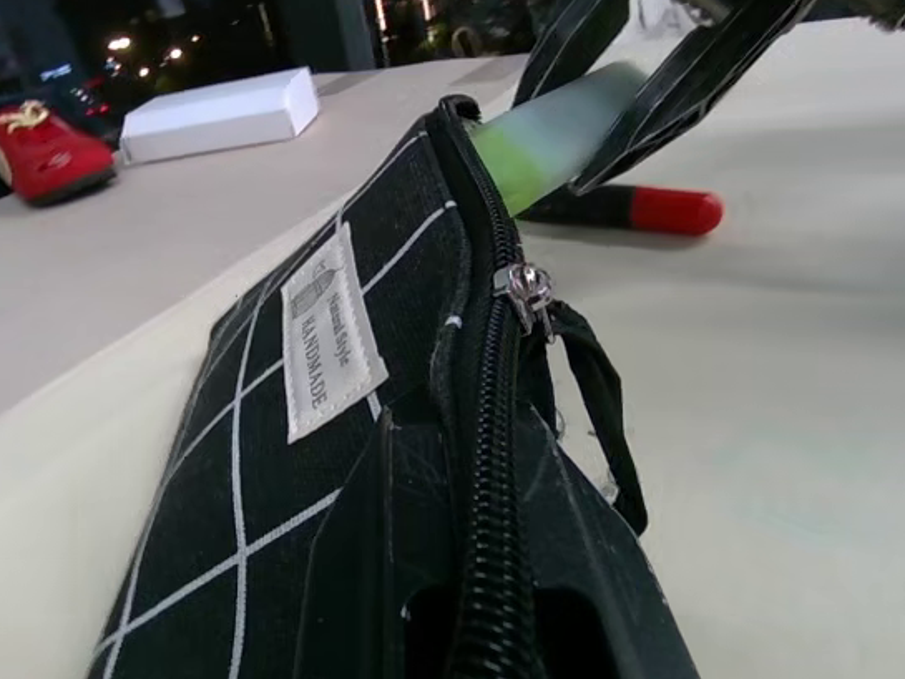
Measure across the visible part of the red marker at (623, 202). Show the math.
Real span ≈ 1.8 cm
Opposite edges: (621, 228), (625, 187)
Apparent span = √((625 - 621)² + (228 - 187)²) = 41 px
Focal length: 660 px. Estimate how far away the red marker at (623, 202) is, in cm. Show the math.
Distance from the camera = focal length × real span / apparent span = 660 × 1.8 / 41 = 29.0 cm
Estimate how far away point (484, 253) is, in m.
0.116
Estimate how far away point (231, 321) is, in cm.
23.6
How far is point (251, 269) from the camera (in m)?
0.346
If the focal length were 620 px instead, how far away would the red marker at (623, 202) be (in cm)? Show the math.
Distance from the camera = focal length × real span / apparent span = 620 × 1.8 / 41 = 27.2 cm
